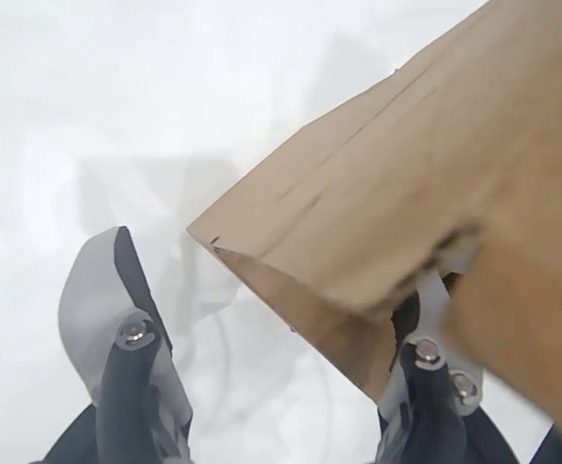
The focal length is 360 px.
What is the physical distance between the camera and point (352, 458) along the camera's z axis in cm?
20.9

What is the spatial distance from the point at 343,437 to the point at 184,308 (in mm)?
125

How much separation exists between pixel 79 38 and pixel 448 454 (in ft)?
0.626

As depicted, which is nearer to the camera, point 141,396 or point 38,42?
point 141,396

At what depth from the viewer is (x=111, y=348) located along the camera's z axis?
0.269ft

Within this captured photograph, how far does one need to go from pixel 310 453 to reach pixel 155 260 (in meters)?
0.142

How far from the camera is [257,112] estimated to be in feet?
0.582

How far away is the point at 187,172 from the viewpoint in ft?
0.552

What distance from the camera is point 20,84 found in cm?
14.4

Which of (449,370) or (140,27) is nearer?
(449,370)

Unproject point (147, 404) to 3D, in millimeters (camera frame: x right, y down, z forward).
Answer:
(-29, 37, 74)

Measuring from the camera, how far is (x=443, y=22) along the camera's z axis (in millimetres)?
210

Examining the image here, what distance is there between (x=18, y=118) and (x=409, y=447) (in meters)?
0.178

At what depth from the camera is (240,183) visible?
171 mm

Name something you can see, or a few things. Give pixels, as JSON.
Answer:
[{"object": "brown corrugated cardboard carton", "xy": [531, 155]}]

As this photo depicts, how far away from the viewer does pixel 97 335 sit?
0.082m

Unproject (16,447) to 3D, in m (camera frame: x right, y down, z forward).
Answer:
(-0.120, 0.097, 0.149)

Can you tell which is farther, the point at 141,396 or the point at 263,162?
the point at 263,162
